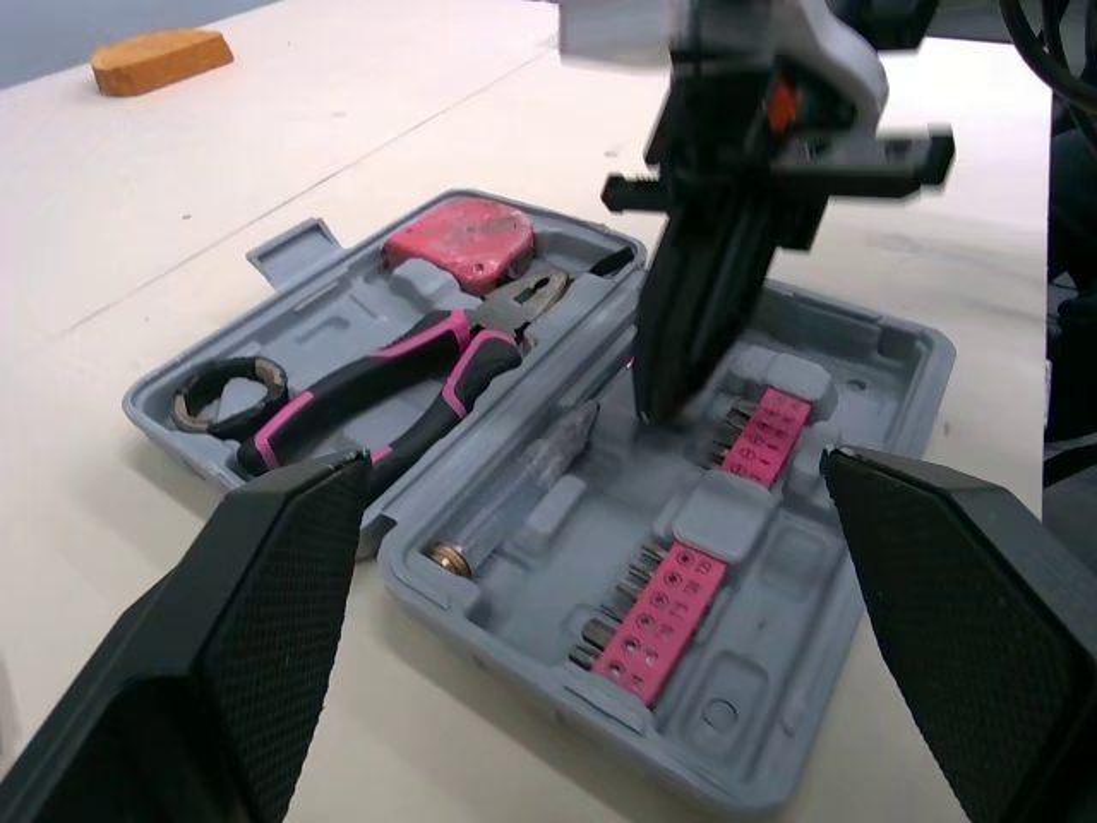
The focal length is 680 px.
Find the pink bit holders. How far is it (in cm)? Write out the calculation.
Pixel: (674, 612)
Edges: (636, 601), (692, 638)
Span in the image = sqrt((692 - 636)**2 + (638 - 601)**2) = 67 px
Physical span ~ 1.6 cm
Distance from the camera = focal length * physical span / span in the image = 680 * 1.6 / 67 = 16.2 cm
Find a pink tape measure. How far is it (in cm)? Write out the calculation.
Pixel: (458, 239)
Edges: (410, 224), (528, 261)
Span in the image = sqrt((528 - 410)**2 + (261 - 224)**2) = 124 px
Physical span ~ 6.1 cm
Distance from the camera = focal length * physical span / span in the image = 680 * 6.1 / 124 = 33.5 cm
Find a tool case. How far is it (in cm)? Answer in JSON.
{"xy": [864, 367], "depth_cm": 25.2}
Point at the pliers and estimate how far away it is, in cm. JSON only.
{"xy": [386, 367], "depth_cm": 24.8}
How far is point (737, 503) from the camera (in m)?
0.194
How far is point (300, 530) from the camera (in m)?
0.076
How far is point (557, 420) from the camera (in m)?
0.226
